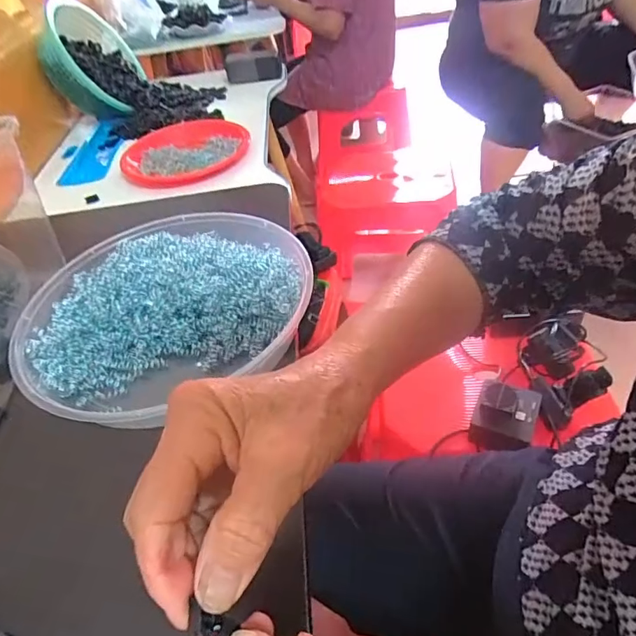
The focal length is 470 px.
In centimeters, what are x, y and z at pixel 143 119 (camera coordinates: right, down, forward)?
(-37.8, -43.0, 103.9)

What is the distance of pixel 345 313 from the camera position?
3.370 ft

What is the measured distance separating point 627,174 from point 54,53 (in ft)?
3.685

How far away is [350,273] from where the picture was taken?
61.64 inches

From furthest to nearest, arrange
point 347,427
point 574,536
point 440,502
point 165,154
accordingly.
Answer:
point 165,154 > point 440,502 > point 574,536 > point 347,427

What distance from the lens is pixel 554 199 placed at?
26.8cm

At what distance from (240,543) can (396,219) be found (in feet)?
3.271

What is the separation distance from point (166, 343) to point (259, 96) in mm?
937

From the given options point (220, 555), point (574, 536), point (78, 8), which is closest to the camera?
point (220, 555)

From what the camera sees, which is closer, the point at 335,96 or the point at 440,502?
the point at 440,502

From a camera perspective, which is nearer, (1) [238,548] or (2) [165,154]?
(1) [238,548]

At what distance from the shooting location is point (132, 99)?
1.059 meters

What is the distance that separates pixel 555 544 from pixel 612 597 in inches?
2.10

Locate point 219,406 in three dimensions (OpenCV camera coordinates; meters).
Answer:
(-0.038, 0.034, 0.181)

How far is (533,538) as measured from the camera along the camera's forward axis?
0.305 meters

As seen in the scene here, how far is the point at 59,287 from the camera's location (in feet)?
1.359

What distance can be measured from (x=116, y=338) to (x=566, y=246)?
0.330 metres

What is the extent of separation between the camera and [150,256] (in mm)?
407

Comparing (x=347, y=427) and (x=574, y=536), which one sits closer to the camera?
(x=347, y=427)

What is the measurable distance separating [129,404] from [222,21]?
1341mm

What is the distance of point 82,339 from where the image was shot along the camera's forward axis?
38.2 cm

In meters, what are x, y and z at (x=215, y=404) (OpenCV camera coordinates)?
(-0.039, 0.033, 0.180)

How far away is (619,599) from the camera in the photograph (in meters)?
0.227
